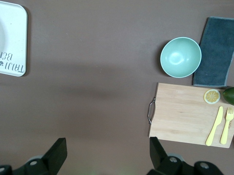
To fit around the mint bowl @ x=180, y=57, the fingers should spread 13.2 cm.
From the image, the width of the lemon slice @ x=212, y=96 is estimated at 5.9 cm.
